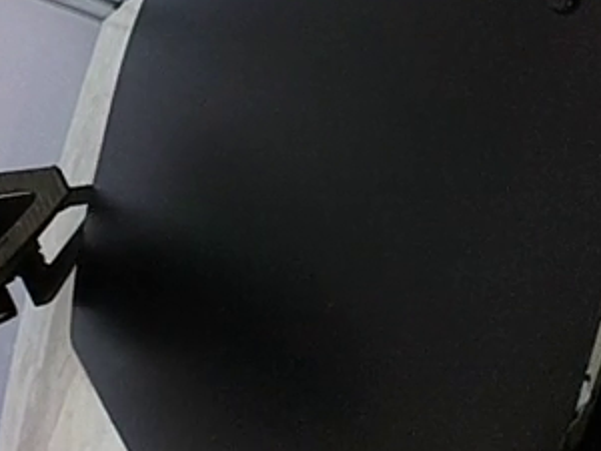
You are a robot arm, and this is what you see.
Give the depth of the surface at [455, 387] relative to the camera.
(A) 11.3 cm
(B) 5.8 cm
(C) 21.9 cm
A
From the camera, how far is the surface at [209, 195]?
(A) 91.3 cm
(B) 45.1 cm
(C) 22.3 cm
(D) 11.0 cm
C
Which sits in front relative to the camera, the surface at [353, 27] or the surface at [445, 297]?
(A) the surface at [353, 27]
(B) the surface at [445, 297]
B
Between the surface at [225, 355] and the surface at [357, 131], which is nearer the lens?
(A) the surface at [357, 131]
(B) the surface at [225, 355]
A
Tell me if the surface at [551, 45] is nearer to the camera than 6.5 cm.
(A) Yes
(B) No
B
